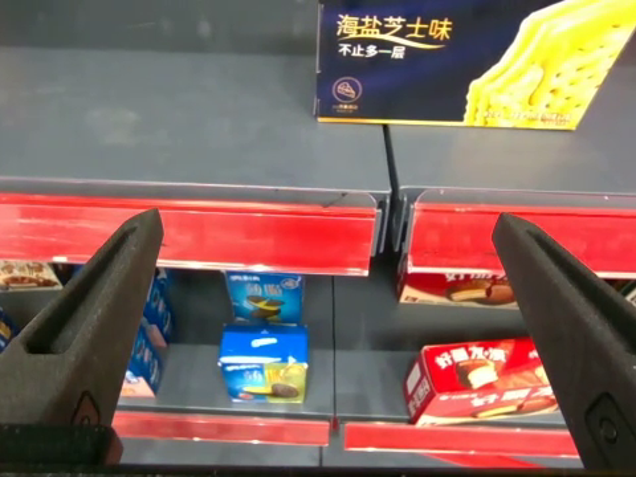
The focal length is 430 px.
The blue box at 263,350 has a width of 9.6 cm.
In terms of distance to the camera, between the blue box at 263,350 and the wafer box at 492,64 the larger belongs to the blue box.
